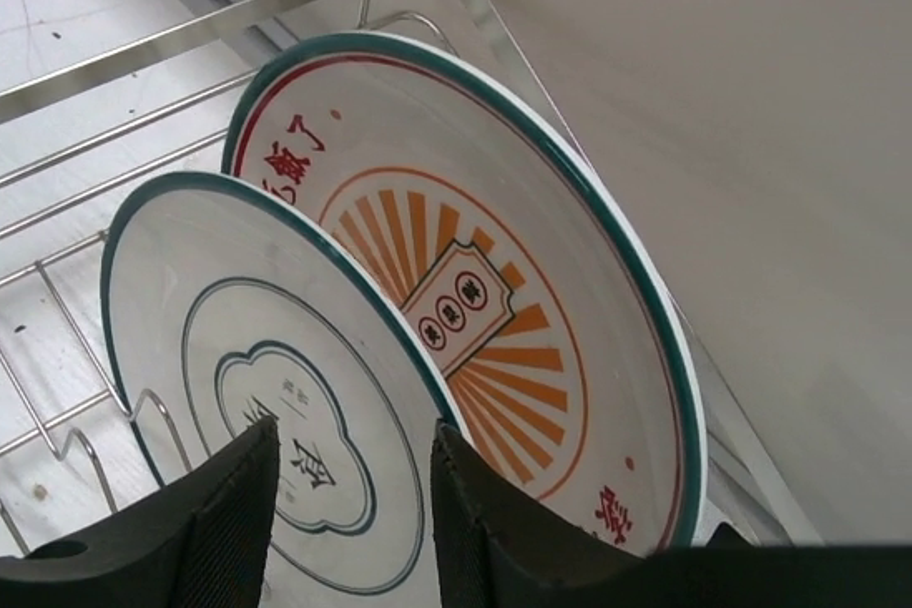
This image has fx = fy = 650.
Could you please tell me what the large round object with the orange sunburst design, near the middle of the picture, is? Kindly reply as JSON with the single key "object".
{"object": "plate"}

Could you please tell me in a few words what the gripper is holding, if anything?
Nothing, as far as can be seen

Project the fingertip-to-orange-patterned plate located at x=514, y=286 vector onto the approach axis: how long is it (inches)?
1.6 inches from the fingertips.

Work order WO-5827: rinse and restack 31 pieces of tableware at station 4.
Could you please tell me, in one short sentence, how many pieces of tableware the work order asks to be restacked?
The work order asks for 31 pieces to be restacked.

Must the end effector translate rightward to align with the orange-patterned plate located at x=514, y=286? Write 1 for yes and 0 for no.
1

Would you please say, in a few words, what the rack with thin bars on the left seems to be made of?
Shiny metal wire

